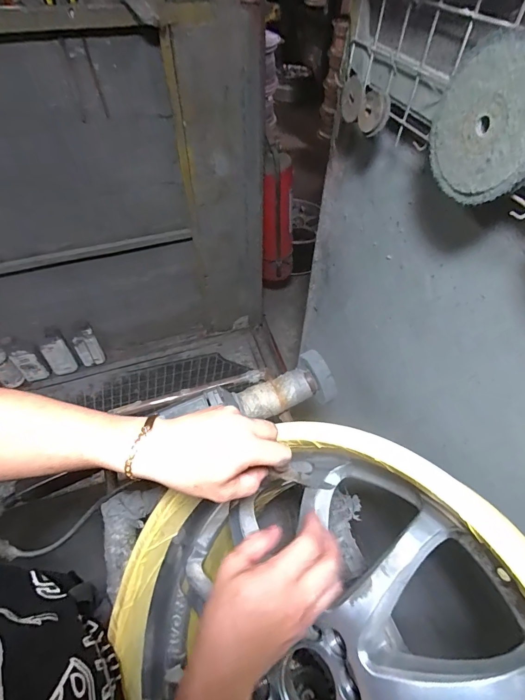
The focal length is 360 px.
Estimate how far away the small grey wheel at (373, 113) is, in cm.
49.5
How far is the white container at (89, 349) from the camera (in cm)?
144.2
